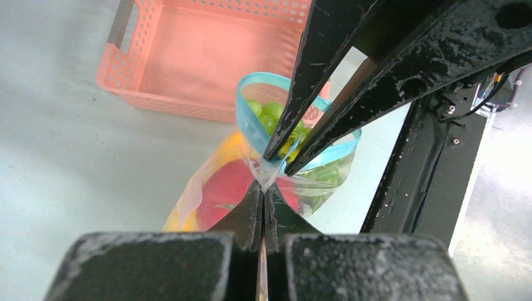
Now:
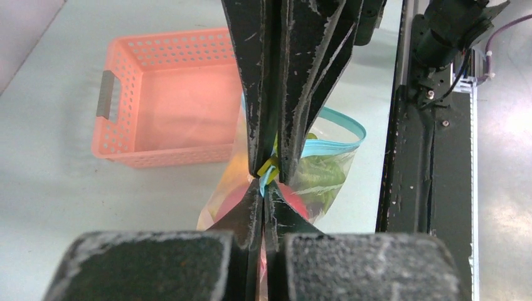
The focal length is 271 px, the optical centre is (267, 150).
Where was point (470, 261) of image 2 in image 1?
hidden
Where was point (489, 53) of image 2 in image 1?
[518, 82]
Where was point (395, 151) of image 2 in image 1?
[401, 156]
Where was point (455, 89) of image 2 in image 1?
[476, 111]
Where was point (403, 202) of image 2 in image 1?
[394, 206]
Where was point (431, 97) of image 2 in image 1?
[450, 112]
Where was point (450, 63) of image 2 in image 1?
[479, 83]
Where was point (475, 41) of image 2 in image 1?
[520, 67]
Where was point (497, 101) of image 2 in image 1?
[510, 132]
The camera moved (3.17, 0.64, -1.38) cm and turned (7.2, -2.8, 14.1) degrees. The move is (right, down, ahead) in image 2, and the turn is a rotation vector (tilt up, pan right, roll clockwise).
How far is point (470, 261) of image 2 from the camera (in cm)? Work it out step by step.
Same point in image 1: hidden, so can't triangulate
Depth ≈ 37.4 cm
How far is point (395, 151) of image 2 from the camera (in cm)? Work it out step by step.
Same point in image 1: (401, 156)
Lens distortion: small
Corrected for the turn = (401, 156) rotated by (-7.2, 2.8, -14.1) degrees = (420, 155)
Disparity in x = 420 − 395 = 25 px
Pixels from centre = 420 − 267 = 153 px
Depth = (focal length × move right − pixels from centre × move ahead) ÷ disparity = (271 × 3.17 − 153 × (-1.38)) ÷ 25 = (859.07 − (-211.14)) ÷ 25 = 1070.21 ÷ 25 = 42.8 cm
